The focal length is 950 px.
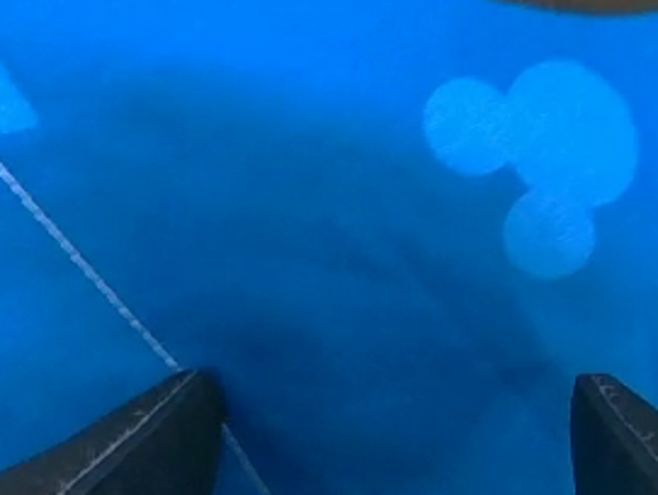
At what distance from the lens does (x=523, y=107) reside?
151 mm

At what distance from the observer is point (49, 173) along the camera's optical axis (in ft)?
0.465

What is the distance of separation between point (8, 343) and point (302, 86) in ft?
0.188

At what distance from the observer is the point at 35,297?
14.3 cm

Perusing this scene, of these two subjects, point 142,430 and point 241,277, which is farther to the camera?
point 241,277

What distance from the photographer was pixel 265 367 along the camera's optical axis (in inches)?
5.86

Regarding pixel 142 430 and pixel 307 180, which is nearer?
pixel 142 430

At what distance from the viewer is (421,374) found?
15.3 cm

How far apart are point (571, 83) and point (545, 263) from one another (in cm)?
3.0

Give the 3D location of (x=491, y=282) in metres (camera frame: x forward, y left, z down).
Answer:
(0.153, -0.027, 0.006)

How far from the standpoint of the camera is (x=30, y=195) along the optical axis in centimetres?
14.2

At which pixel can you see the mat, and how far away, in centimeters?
[392,173], 14.9 centimeters

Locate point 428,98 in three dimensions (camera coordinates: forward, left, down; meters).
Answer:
(0.149, -0.016, -0.023)

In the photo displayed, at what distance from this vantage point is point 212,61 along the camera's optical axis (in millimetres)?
143

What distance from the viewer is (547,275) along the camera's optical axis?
0.154 m

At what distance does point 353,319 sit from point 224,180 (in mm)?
29

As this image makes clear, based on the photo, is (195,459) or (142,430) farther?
(195,459)

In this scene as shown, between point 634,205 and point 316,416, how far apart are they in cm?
6.3
